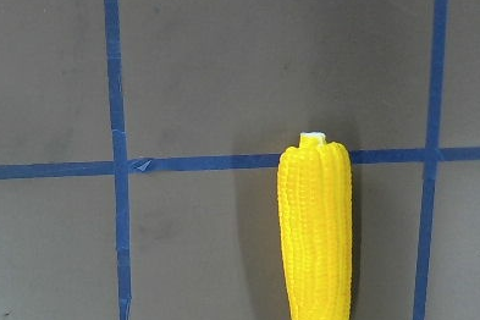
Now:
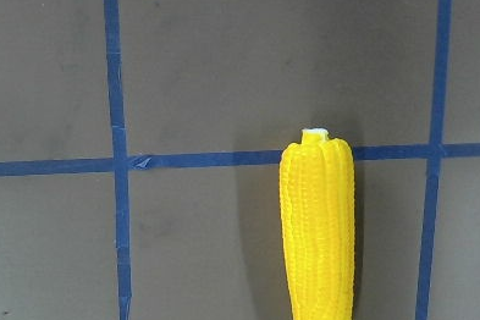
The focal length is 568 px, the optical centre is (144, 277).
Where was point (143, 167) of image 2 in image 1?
[143, 171]
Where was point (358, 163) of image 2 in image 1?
[355, 166]
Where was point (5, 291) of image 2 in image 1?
[6, 292]
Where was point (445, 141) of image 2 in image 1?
[441, 144]
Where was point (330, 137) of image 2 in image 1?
[327, 141]
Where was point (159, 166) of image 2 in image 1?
[159, 169]
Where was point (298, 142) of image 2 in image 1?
[296, 145]
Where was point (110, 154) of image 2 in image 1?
[111, 157]
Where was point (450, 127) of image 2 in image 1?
[446, 131]
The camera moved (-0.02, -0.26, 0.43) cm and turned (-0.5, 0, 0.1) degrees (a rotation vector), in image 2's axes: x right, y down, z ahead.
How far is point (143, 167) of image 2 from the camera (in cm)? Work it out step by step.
In image 1: (143, 171)
Lens distortion: small
With the camera's turn undone = (143, 171) rotated by (0.5, 0, -0.1) degrees = (143, 166)
Parallax in y = 166 - 167 = -1 px, too small to triangulate
Depth: about 41.6 cm
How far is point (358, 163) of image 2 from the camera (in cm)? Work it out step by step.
In image 1: (355, 166)
Lens distortion: small
With the camera's turn undone = (355, 166) rotated by (0.5, 0, -0.1) degrees = (355, 160)
Parallax in x = 355 - 358 = -3 px, too small to triangulate
Depth: about 42.4 cm
